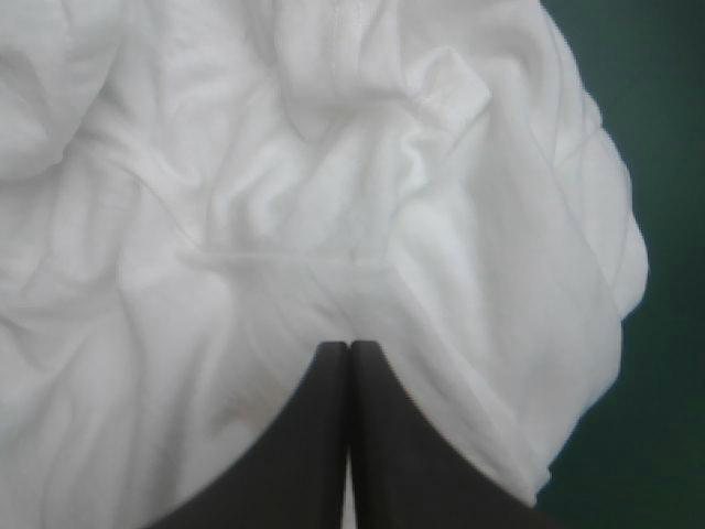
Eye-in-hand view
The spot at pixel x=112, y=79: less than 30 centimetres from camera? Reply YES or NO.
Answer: YES
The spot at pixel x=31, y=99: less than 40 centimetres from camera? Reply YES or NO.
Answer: YES
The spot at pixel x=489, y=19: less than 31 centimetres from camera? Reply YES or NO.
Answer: YES
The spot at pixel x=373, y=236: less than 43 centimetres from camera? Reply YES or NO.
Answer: YES
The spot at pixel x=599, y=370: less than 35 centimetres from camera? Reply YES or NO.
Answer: YES
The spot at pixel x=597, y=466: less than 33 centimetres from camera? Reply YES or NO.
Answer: YES
